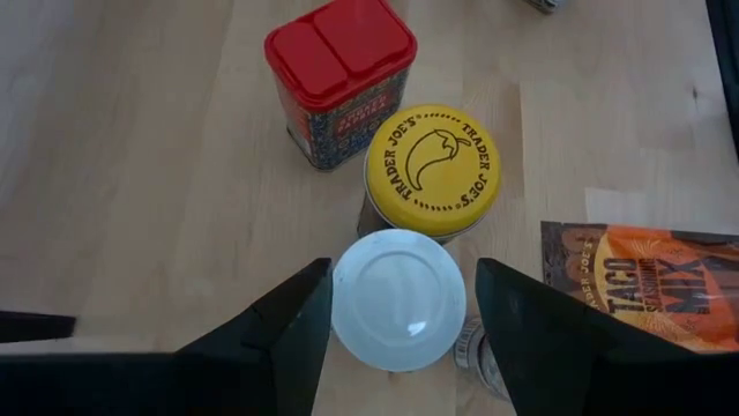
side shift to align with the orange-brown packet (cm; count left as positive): -15.8
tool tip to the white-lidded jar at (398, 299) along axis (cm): 0.5
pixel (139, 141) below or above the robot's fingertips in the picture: above
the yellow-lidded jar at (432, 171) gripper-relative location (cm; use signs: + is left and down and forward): (-1.1, -2.4, +3.1)
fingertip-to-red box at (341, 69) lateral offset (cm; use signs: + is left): +2.4
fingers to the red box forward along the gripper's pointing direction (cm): 8.4
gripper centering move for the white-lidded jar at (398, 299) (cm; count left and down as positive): (+0.2, +1.1)
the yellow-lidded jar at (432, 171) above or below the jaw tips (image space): above
